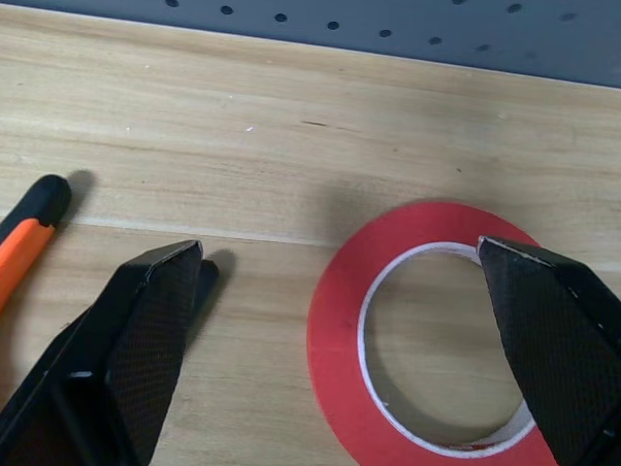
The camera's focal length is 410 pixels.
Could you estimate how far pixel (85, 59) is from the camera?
178 millimeters
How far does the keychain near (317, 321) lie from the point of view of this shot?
There isn't a keychain in this view.
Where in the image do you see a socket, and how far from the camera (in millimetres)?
I can't tell, because I don't see any socket.
